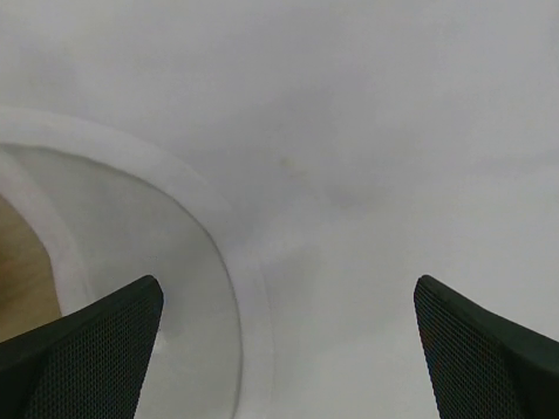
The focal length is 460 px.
1. Would the spot at pixel column 213, row 55 be more than 16 in from the camera in this shot? (Y/N)
N
2. When you look at this picture and think about how far things are from the camera, which would you say is nearer, the spot at pixel column 53, row 372 or the spot at pixel column 122, row 40? Reply in plain English.
The spot at pixel column 53, row 372 is the nearer one.
3. The spot at pixel column 213, row 55 to the spot at pixel column 469, row 329, how far? Reply in plain English.
My estimate is 5.9 in.
4. Please give distance of the spot at pixel column 510, row 2 from the spot at pixel column 183, row 385. Reply in plain English.
Estimated: 9.6 in.
5. Along the viewing direction, how far away is the spot at pixel column 552, row 158? Reply in plain English.
About 9.6 in.
6. How far would I have to move to get from the spot at pixel column 552, row 158 to the spot at pixel column 53, row 372 in a straight line? Reply in plain English.
Approximately 10.0 in.
7. distance camera the spot at pixel column 510, row 2
Reply in plain English.
That's 8.8 in.
